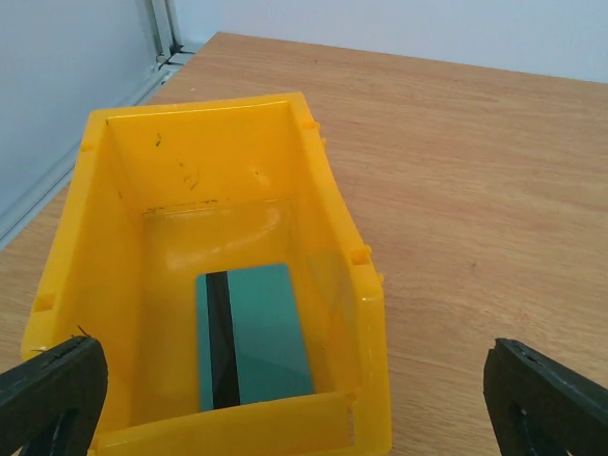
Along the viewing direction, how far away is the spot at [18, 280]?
From the lens, the spot at [18, 280] is about 23.5 centimeters away.
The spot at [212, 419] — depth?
The estimated depth of the spot at [212, 419] from the camera is 14.4 centimeters.
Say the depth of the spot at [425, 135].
In this image, the depth of the spot at [425, 135] is roughly 34.1 centimeters.
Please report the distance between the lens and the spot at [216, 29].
From the lens, the spot at [216, 29] is about 47.1 centimeters away.
